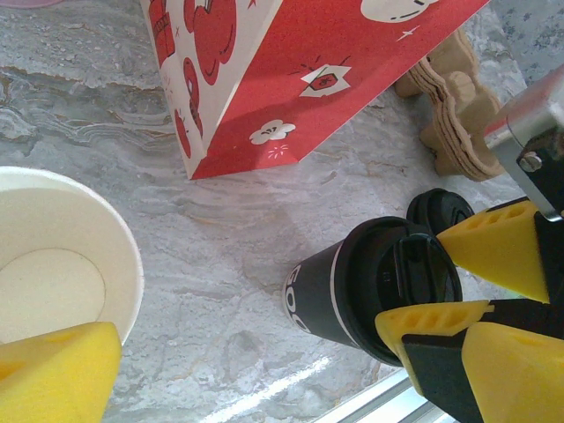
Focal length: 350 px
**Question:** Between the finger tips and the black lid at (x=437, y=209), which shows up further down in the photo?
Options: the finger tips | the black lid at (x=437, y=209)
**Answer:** the finger tips

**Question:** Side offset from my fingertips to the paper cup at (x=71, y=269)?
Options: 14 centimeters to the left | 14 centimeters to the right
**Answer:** 14 centimeters to the left

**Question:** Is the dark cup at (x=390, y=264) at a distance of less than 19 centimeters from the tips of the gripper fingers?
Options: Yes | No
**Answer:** Yes

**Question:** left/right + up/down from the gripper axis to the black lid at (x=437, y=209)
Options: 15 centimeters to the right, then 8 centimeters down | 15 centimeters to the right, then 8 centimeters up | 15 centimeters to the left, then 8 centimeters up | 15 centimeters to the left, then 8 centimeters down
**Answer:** 15 centimeters to the right, then 8 centimeters down

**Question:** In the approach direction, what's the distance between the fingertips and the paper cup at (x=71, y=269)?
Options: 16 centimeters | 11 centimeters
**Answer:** 11 centimeters

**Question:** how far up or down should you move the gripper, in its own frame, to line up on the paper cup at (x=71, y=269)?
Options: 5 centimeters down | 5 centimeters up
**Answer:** 5 centimeters down

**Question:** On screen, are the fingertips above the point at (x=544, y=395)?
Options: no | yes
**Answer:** yes

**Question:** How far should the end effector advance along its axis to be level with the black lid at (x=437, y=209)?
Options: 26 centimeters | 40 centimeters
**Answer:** 26 centimeters

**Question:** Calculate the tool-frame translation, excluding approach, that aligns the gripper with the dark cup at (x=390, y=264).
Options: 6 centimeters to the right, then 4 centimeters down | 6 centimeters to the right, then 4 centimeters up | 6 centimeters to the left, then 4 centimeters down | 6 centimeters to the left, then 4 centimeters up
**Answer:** 6 centimeters to the right, then 4 centimeters down

